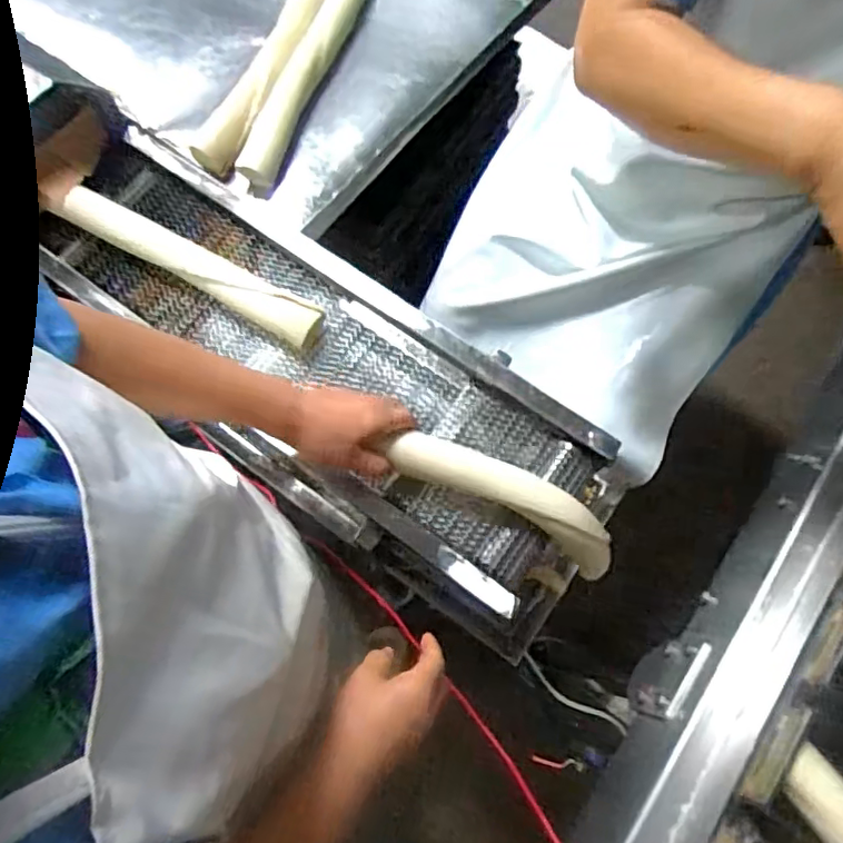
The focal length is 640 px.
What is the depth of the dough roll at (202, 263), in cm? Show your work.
Edge pixels: (66, 193), (317, 334)
True size ≈ 33.2 cm
Size in pixels = √((317 − 66)² + (334 − 193)²) = 288 px
Distance from the camera = focal length × true size ÷ size in pixels = 640 × 33.2 ÷ 288 = 73.8 cm
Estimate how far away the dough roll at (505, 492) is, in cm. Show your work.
Edge pixels: (393, 437), (611, 560)
True size ≈ 25.9 cm
Size in pixels = √((611 − 393)² + (560 − 437)²) = 250 px
Distance from the camera = focal length × true size ÷ size in pixels = 640 × 25.9 ÷ 250 = 66.3 cm
